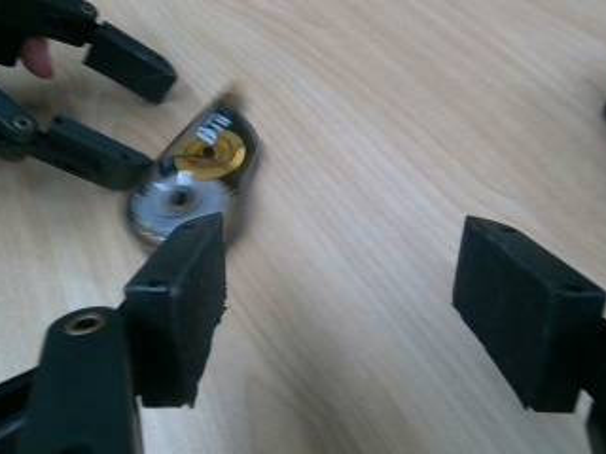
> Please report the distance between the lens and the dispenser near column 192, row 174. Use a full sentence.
From the viewpoint of this photo, the dispenser near column 192, row 174 is 0.169 m away.
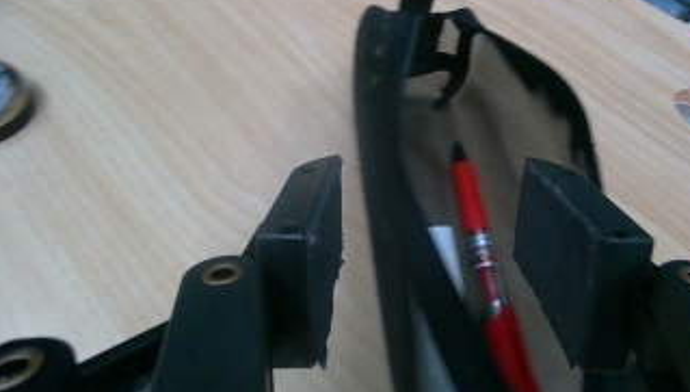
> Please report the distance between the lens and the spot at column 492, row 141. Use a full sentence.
From the viewpoint of this photo, the spot at column 492, row 141 is 0.236 m away.
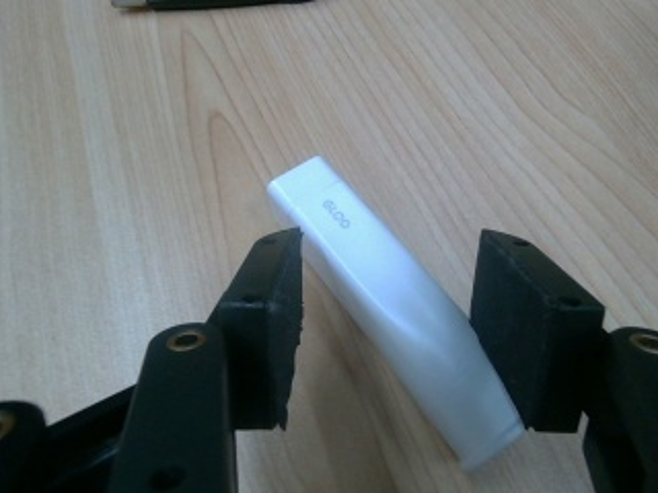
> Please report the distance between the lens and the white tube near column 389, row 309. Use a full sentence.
From the viewpoint of this photo, the white tube near column 389, row 309 is 0.109 m away.
